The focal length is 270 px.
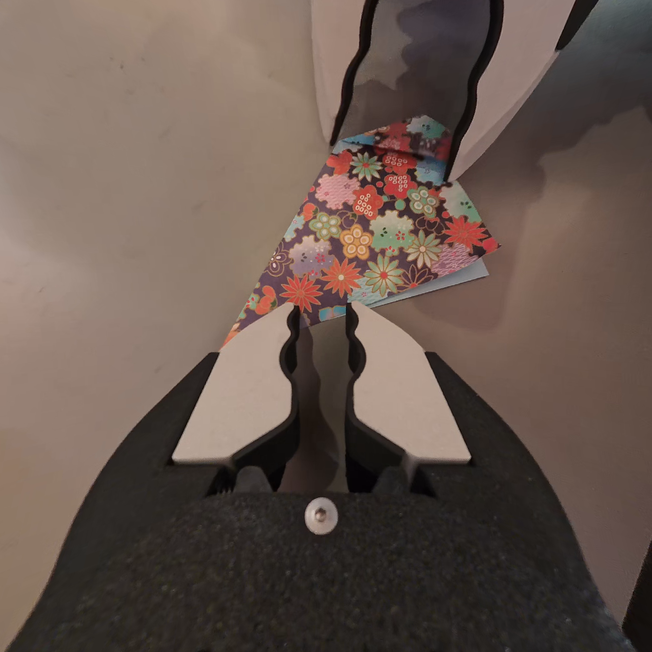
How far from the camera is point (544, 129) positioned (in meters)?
0.161

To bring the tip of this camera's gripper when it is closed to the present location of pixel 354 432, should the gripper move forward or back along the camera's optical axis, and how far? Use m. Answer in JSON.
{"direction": "back", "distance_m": 0.072}

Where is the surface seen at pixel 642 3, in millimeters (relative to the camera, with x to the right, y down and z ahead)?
(200, -204, 173)

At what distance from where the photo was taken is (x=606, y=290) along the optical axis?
143mm

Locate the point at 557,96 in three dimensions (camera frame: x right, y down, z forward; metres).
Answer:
(0.139, -0.138, 0.164)

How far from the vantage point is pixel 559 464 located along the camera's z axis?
13.0 cm

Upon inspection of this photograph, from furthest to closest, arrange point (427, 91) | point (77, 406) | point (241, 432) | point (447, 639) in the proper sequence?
1. point (427, 91)
2. point (77, 406)
3. point (241, 432)
4. point (447, 639)

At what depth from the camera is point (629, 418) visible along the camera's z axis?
132mm

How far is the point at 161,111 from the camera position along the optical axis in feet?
0.569

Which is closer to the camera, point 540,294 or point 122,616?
point 122,616

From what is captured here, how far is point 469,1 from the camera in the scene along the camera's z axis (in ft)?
0.587

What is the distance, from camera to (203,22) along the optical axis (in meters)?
0.185

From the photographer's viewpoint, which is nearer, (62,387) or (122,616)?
(122,616)

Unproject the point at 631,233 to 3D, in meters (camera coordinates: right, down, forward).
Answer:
(0.165, -0.050, 0.148)

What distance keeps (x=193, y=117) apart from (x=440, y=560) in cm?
23.5

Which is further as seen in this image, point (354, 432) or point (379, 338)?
point (379, 338)

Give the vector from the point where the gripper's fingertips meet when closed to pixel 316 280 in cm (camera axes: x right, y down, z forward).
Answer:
(-0.4, -1.5, 0.7)

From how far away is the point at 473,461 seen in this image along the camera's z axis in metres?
0.062

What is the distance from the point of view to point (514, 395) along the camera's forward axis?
136 millimetres

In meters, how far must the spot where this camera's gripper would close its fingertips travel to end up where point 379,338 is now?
0.050

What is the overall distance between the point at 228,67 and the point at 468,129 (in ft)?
0.524

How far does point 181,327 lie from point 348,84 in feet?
0.482

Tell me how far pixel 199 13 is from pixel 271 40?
0.185 feet

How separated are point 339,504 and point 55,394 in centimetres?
17.3

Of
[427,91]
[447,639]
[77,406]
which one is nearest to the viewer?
[447,639]

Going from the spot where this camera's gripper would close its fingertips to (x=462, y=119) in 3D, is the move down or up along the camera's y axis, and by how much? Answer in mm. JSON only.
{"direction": "up", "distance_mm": 89}

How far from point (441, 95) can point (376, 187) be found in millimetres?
77
